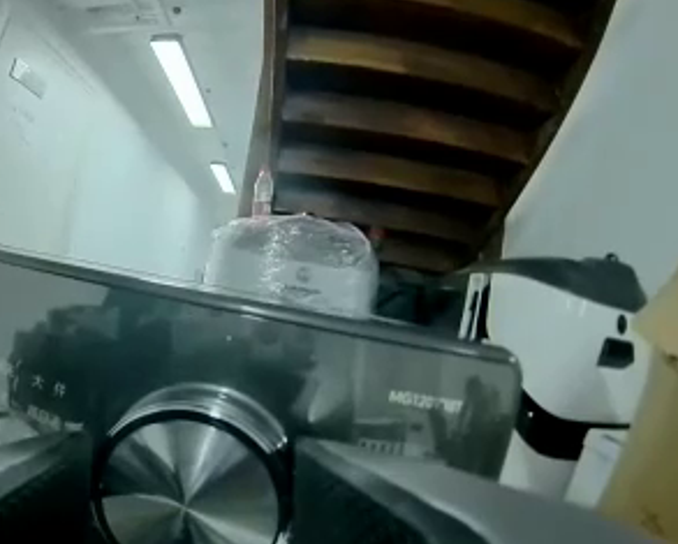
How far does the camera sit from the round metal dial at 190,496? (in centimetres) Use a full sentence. From the viewpoint of this photo, the round metal dial at 190,496 is 8.1 centimetres away.
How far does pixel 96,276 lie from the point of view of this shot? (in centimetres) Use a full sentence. From the look of it, pixel 96,276 is 10.1 centimetres from the camera.
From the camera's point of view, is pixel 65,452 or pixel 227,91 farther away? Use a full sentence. Seen from the camera, of pixel 227,91 and pixel 65,452 the further one is pixel 227,91.
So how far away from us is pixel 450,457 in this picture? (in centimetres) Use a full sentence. The image puts pixel 450,457 at a depth of 11.4 centimetres.
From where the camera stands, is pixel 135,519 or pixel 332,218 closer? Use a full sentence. Looking at pixel 135,519 and pixel 332,218, what sits nearer the lens is pixel 135,519.
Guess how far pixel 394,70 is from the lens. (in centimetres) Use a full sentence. The distance between the lens and pixel 394,70 is 134.9 centimetres.
